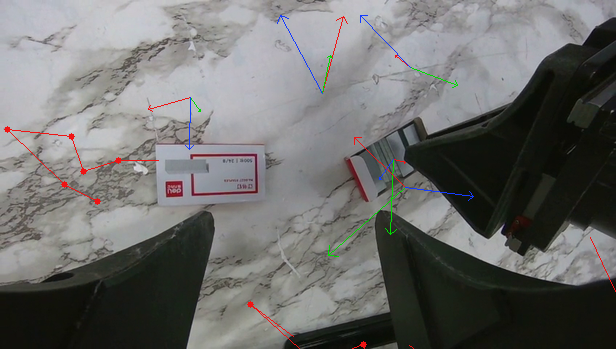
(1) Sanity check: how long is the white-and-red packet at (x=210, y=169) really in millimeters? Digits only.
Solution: 67
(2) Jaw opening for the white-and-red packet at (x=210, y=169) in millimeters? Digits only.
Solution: 39
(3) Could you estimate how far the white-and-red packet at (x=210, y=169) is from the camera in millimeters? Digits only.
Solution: 204
